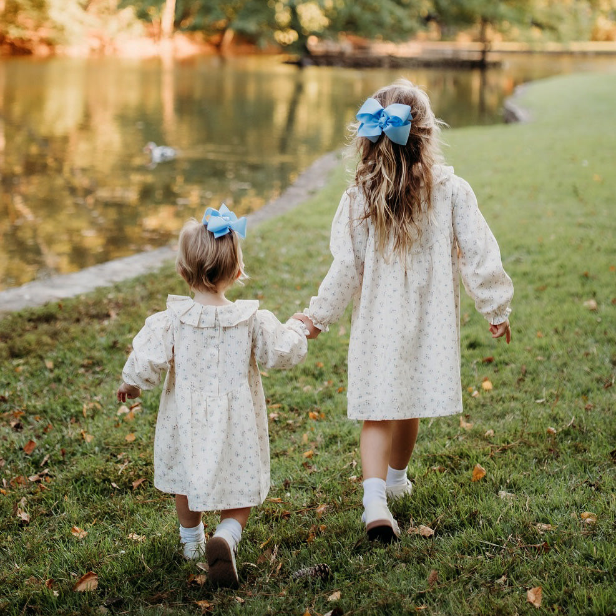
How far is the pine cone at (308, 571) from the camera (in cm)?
251.6
